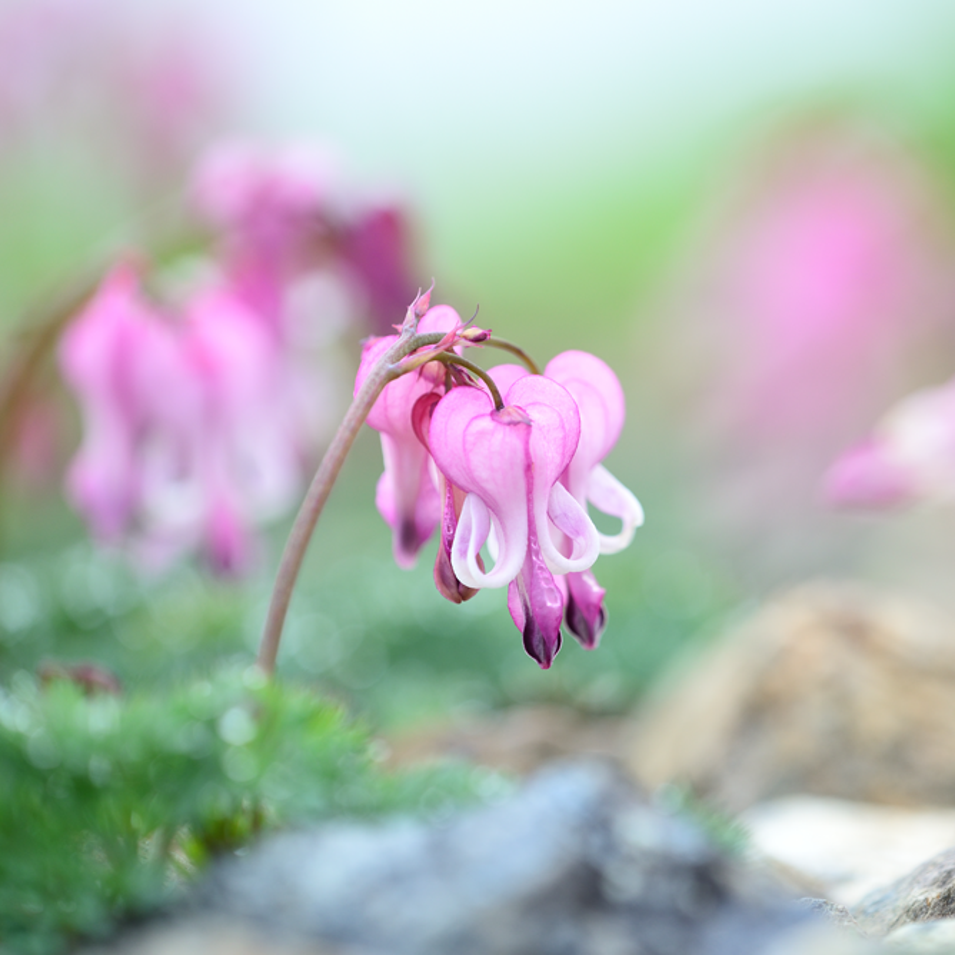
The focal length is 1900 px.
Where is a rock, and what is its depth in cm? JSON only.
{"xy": [837, 706], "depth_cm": 23.7}
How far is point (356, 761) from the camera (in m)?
0.146
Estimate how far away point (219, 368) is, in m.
0.213
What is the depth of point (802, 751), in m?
0.235
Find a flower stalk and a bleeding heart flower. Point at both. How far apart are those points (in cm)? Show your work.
Flower stalk: at (329, 481), depth ≈ 14.5 cm
Bleeding heart flower: at (516, 498), depth ≈ 13.9 cm
Difference in the image plane ≈ 1.5 cm
Depth difference = 14.5 - 13.9 = 0.6 cm
Distance = √(difference in the image plane² + depth difference²) = √(1.5² + 0.6²) = 1.6 cm
